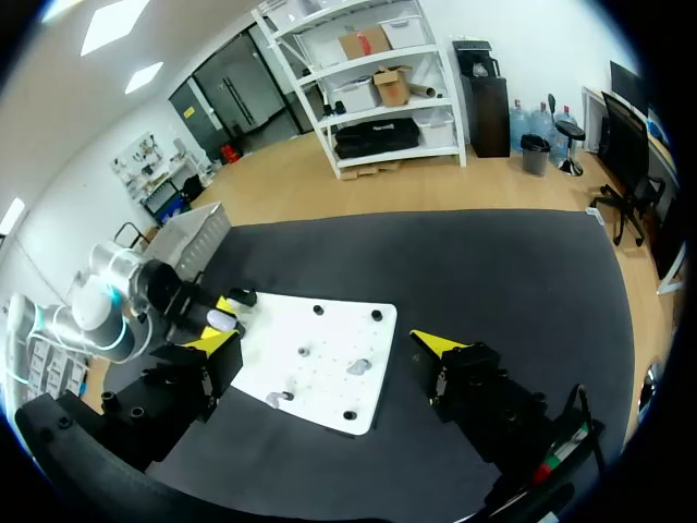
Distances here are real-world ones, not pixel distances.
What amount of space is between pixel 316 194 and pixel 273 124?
2.639 m

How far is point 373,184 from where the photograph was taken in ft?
6.024

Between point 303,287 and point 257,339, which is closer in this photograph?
point 257,339

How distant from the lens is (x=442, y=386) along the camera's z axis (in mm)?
68

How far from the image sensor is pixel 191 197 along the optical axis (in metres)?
3.787

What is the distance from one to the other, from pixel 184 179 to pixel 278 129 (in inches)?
88.29

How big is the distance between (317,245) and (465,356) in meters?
0.352

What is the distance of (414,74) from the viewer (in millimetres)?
1446

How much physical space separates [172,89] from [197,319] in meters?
5.340

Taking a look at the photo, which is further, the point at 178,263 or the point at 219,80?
the point at 219,80

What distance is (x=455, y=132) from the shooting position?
1.452 meters

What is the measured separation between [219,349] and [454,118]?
1914 millimetres

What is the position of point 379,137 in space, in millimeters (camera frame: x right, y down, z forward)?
(388, -987, 1750)

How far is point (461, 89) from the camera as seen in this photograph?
1409mm

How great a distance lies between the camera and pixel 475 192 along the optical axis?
1.352 m

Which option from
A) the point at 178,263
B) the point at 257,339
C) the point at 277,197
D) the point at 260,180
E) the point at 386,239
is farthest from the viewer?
the point at 260,180

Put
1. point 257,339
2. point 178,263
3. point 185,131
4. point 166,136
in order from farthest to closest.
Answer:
point 185,131
point 166,136
point 178,263
point 257,339

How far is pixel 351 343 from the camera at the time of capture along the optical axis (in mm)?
260

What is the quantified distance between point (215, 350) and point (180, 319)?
30.3 cm

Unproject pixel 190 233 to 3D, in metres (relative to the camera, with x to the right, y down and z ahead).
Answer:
(-0.501, -0.073, 0.693)

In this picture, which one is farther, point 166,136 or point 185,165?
point 185,165

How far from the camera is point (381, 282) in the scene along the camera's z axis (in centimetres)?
30.7

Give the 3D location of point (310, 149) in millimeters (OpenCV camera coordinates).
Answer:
(-309, -1426, 2910)
